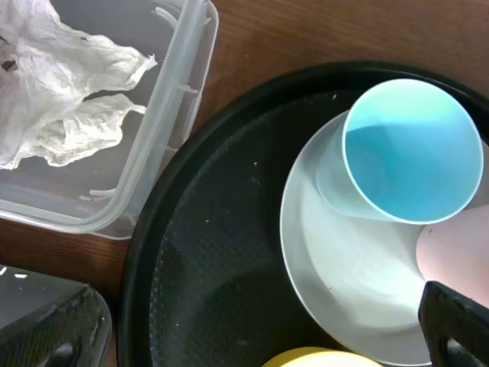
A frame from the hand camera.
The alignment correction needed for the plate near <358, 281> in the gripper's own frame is 71 mm to the right and 100 mm down.
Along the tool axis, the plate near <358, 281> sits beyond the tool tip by 117 mm.
